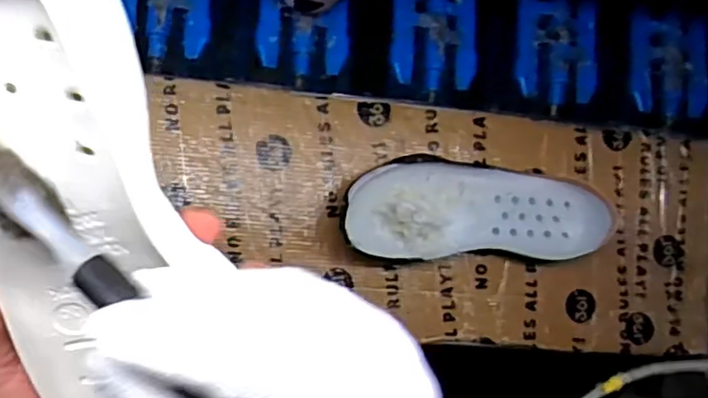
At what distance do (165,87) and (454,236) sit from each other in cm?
30.3

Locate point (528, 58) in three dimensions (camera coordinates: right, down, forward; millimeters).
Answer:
(179, -146, 695)

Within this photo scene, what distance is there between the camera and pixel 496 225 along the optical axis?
626mm

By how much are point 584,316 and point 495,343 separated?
93 mm

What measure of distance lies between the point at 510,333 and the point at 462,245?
10.7cm

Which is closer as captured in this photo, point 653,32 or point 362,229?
point 362,229

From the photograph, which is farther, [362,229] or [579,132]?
[579,132]

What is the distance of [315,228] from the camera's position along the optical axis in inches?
23.64

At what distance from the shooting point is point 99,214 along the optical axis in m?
0.220

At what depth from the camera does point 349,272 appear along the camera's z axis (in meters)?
0.608

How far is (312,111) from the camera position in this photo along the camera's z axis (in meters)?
0.601

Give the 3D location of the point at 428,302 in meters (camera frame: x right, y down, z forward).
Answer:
(0.071, 0.100, 0.623)

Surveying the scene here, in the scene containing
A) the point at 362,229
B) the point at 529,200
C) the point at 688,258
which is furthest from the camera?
the point at 688,258

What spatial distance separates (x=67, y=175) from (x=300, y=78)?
439 millimetres

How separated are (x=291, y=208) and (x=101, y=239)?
368 mm

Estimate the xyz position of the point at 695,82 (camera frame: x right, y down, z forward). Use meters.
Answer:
(0.363, -0.124, 0.735)

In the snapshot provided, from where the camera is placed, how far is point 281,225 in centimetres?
59.0

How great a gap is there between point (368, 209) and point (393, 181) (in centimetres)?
3.8

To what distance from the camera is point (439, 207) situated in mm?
618

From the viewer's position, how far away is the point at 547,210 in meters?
0.632

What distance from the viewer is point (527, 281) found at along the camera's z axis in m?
0.645

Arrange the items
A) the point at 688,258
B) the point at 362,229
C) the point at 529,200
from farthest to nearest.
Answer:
the point at 688,258
the point at 529,200
the point at 362,229

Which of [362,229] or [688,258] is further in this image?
[688,258]
